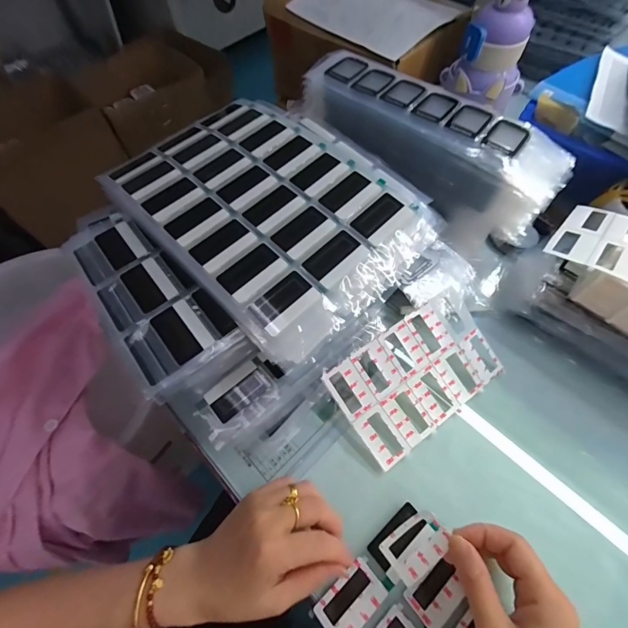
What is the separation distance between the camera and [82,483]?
0.484 m

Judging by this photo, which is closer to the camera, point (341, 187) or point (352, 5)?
point (341, 187)

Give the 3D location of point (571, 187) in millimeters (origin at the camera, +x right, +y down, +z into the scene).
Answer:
(334, -164, 424)

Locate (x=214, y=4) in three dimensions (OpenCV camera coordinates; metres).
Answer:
(-0.636, -1.970, 2.076)

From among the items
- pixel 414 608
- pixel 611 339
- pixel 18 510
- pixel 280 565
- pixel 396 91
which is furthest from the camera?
pixel 18 510

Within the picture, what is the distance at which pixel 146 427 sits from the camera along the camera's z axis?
55.5 centimetres

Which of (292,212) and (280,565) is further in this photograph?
(292,212)

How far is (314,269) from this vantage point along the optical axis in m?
0.282

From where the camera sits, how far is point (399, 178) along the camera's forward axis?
1.171 ft

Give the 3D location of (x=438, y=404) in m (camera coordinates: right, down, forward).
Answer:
(0.128, 0.093, 0.334)

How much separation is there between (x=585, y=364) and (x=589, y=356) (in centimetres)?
1.2

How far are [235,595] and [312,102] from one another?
0.517m

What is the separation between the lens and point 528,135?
0.336 metres

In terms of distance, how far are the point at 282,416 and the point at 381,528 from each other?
131mm

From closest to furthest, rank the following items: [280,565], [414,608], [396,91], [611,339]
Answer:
[280,565] < [414,608] < [611,339] < [396,91]

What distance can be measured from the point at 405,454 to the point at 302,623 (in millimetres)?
251

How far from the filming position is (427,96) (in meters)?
0.369

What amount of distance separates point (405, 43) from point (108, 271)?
66.3 cm

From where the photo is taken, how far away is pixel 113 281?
302 mm

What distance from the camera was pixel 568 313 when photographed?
34.9 centimetres

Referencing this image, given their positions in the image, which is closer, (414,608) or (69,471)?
(414,608)

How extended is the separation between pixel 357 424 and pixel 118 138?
69.17 inches

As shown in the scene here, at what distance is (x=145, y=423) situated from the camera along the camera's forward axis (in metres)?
0.541
